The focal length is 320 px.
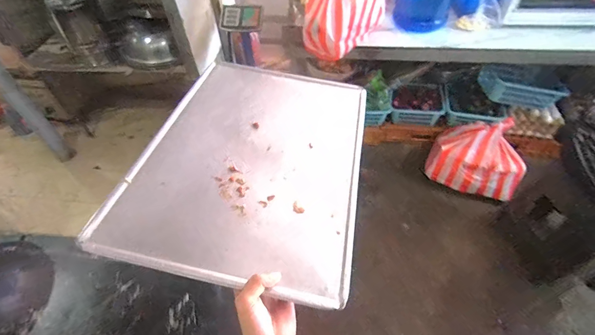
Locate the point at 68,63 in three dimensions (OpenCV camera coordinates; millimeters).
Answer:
(-1496, -682, 2097)

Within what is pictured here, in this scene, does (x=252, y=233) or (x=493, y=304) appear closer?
(x=252, y=233)

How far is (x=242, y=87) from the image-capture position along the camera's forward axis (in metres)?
0.630

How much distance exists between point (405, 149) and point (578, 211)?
830 mm

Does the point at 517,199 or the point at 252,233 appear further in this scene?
the point at 517,199

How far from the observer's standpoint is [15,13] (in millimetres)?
2032

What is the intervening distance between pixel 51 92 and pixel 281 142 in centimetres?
252.6

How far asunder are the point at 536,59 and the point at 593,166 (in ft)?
2.293

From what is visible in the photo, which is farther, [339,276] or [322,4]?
[322,4]

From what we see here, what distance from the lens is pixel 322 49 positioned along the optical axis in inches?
54.79

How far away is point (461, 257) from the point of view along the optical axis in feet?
4.910

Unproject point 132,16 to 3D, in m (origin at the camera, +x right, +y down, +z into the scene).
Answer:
(-0.985, -0.903, 1.919)

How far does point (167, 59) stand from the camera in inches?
82.01

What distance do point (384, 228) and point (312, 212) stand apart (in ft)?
3.890

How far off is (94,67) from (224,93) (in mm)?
1947

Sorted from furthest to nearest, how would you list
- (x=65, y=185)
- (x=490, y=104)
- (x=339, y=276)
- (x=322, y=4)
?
1. (x=65, y=185)
2. (x=490, y=104)
3. (x=322, y=4)
4. (x=339, y=276)

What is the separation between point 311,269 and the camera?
1.320 ft

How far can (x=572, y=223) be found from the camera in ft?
4.431

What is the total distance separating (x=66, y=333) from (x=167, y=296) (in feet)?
0.495

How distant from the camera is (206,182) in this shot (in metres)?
0.473

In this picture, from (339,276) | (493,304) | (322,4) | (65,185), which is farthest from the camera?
(65,185)

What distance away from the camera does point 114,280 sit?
53.8 centimetres

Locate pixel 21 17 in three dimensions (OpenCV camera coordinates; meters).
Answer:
(-1.772, -0.964, 2.056)
